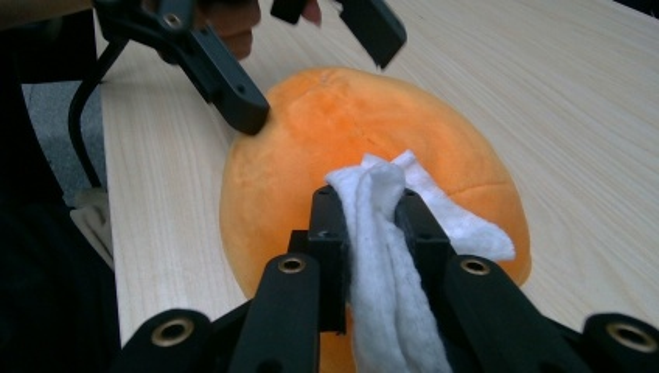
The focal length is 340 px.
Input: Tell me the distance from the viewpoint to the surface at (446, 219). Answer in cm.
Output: It's 9.8 centimetres away.
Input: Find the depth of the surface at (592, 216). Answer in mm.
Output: 215 millimetres.
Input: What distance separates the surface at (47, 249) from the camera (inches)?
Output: Maybe 10.8 inches.
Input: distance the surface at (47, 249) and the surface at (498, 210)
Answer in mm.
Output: 332 millimetres or so.
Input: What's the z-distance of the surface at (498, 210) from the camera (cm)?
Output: Its depth is about 10.8 centimetres.
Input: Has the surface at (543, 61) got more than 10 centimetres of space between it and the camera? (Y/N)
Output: Y.
